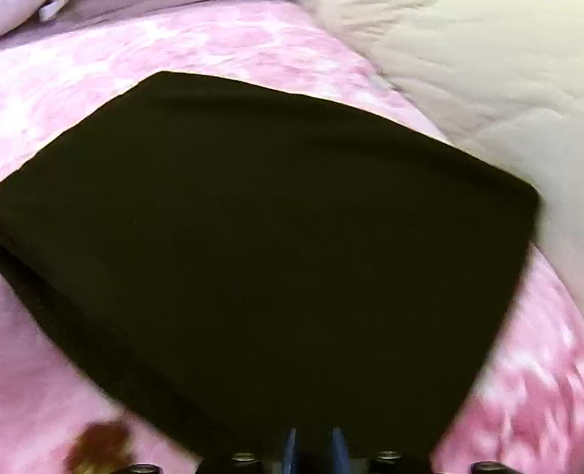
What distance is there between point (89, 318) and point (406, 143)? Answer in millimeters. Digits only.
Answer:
255
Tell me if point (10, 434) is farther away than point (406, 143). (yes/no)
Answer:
No
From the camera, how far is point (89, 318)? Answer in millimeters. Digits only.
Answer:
230
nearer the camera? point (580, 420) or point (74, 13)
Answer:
point (580, 420)
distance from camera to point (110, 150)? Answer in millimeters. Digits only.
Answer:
319
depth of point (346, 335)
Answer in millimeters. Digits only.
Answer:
234
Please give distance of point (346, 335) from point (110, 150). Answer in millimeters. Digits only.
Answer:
220
